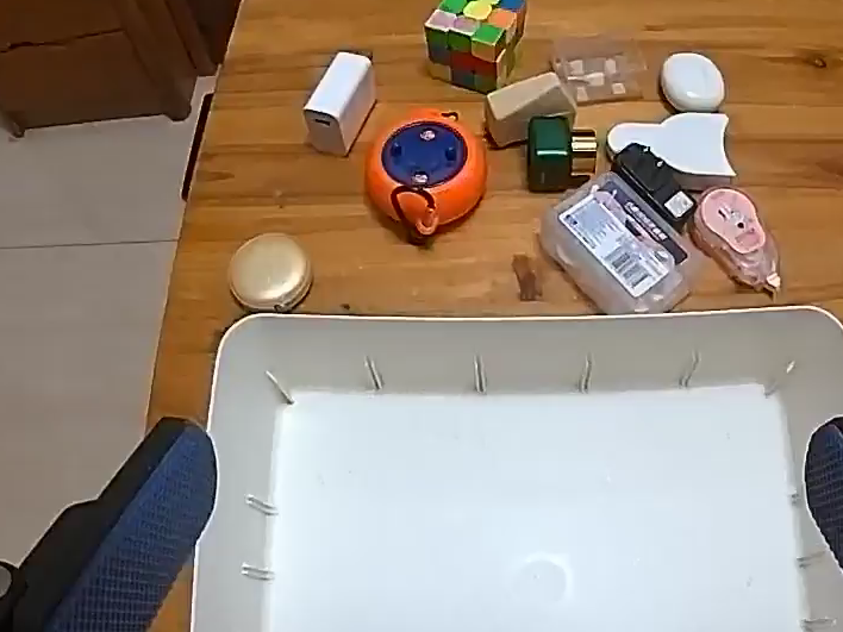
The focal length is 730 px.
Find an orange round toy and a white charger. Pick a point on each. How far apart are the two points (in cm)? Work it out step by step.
Orange round toy: pixel (425, 171), depth ≈ 48.6 cm
White charger: pixel (338, 102), depth ≈ 51.0 cm
Gap across the image ≈ 8.4 cm
Depth gap = 51.0 - 48.6 = 2.4 cm
Distance = √(gap across the image² + depth gap²) = √(8.4² + 2.4²) = 8.7 cm
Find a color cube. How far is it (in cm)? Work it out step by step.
Position in the image: (478, 26)
Edges: (425, 23), (517, 47)
Apparent span = √((517 - 425)² + (47 - 23)²) = 95 px
True span ≈ 7.2 cm
Depth = focal length · true span / apparent span = 730 · 7.2 / 95 = 55.3 cm
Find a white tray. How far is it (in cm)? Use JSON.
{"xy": [517, 575], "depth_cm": 38.7}
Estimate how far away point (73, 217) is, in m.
1.288
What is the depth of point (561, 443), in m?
0.428
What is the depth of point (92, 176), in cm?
133.9
